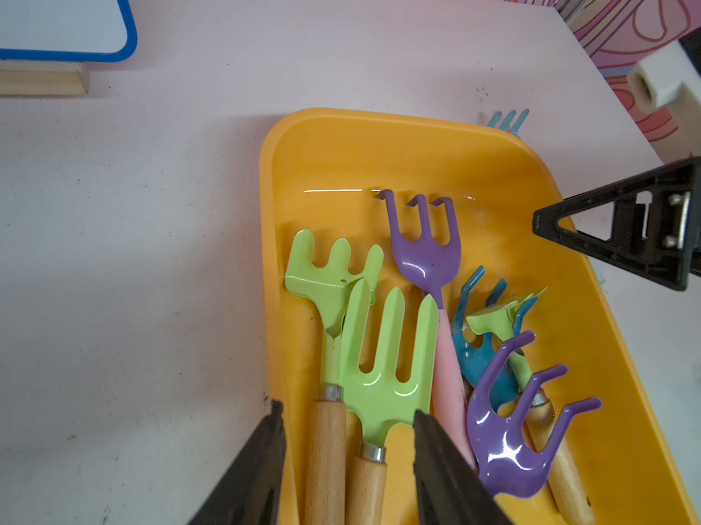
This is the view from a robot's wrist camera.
Question: Assess if the spot at pixel (532, 507) is at a larger distance from the camera than the spot at pixel (498, 35).
a. Yes b. No
Answer: b.

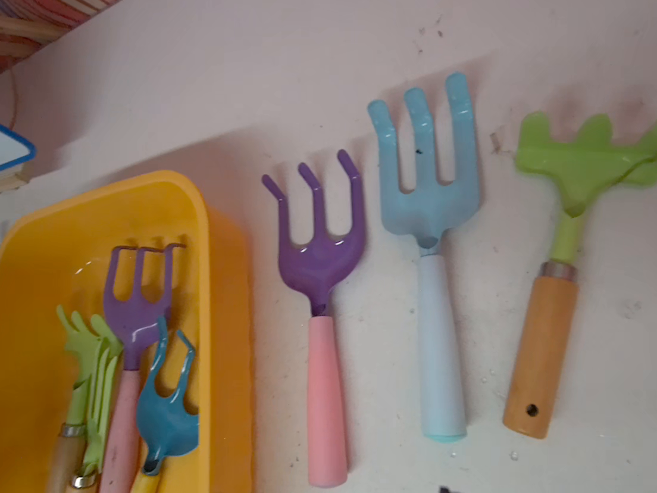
Question: Assess if the spot at pixel (55, 52) is at a larger distance from the camera than the spot at pixel (116, 490).
a. Yes b. No
Answer: a.

